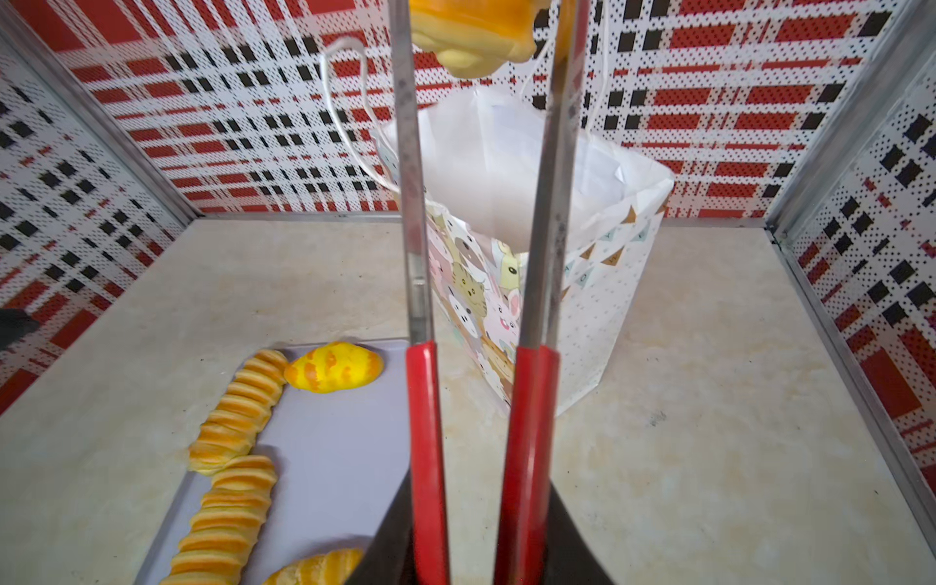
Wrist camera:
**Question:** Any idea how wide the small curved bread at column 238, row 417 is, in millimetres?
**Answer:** about 61 millimetres

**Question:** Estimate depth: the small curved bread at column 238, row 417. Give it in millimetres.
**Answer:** about 389 millimetres

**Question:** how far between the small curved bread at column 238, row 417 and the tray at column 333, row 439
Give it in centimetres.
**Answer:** about 11.3 centimetres

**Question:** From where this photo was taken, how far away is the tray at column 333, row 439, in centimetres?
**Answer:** about 39.7 centimetres

